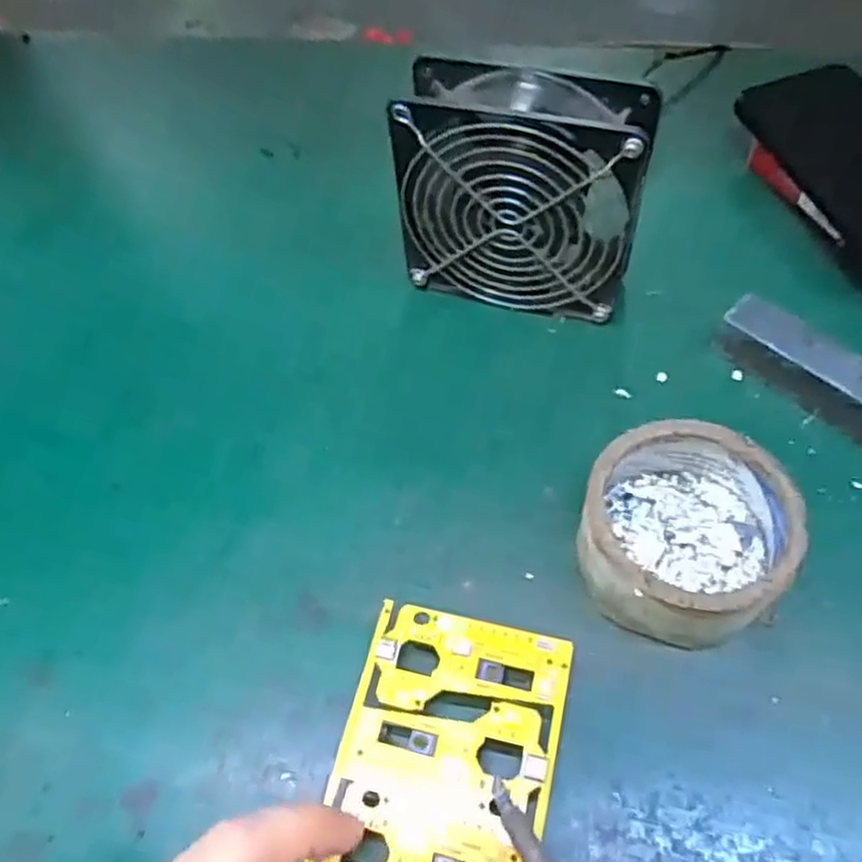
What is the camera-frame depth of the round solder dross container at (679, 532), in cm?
31.8
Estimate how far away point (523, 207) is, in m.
0.36
